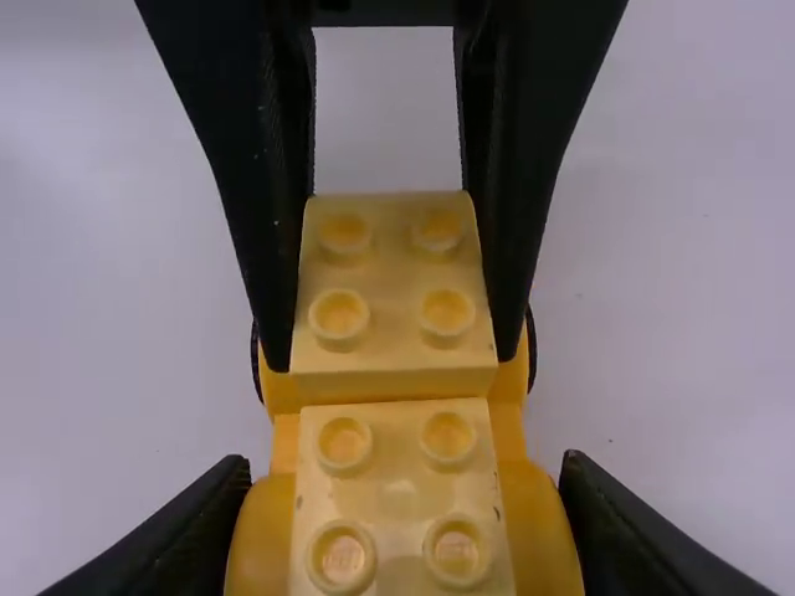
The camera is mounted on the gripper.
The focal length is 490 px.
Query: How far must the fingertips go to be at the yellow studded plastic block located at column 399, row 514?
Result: 2.2 centimetres.
